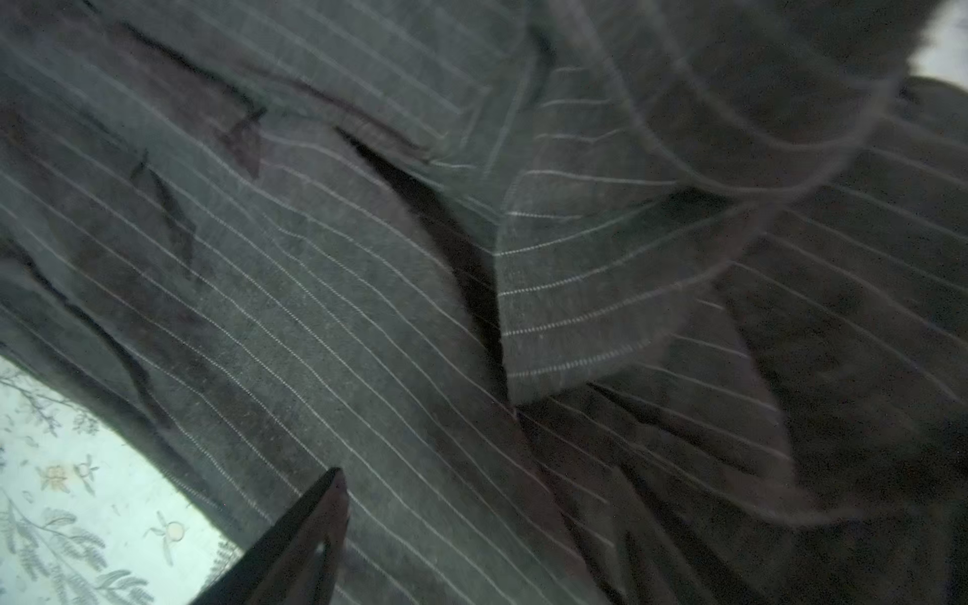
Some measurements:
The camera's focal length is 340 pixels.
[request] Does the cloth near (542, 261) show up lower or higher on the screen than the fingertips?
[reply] Higher.
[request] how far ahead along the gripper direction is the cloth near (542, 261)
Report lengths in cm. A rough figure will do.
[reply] Around 5 centimetres.
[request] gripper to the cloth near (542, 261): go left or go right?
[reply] Right.
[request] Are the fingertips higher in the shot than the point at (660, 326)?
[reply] No.
